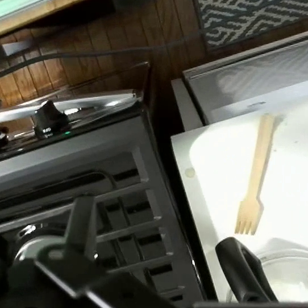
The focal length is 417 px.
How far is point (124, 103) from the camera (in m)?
0.62
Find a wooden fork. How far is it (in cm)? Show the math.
Pixel: (257, 183)
Endpoints: (245, 234), (267, 114)
Apparent span = √((267 − 245)² + (234 − 114)²) = 122 px
True span ≈ 15.7 cm
Distance = focal length × true span / apparent span = 417 × 15.7 / 122 = 53.7 cm
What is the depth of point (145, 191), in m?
0.50
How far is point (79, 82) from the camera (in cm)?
142.5
